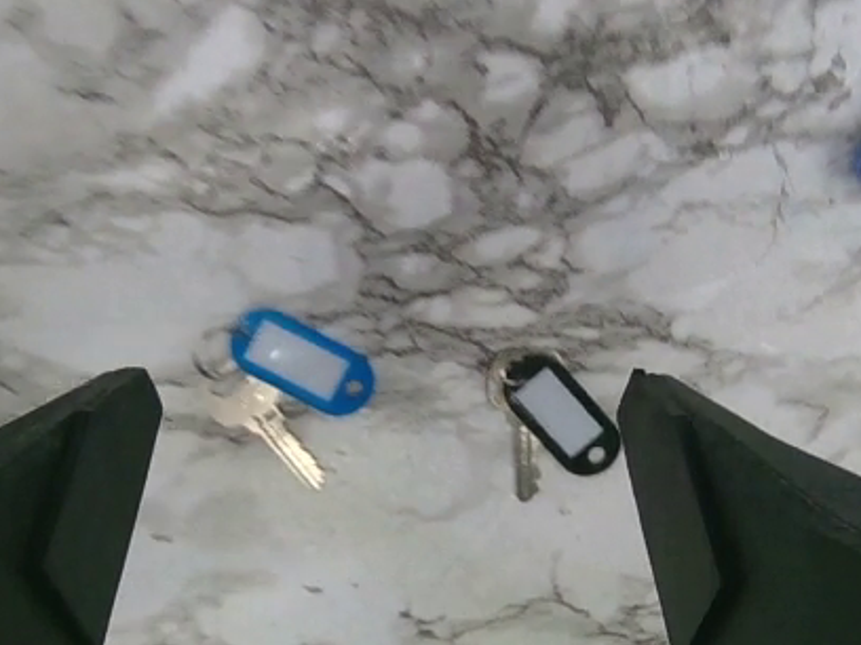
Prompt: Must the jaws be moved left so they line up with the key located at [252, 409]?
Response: yes

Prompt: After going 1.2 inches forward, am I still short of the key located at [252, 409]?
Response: yes

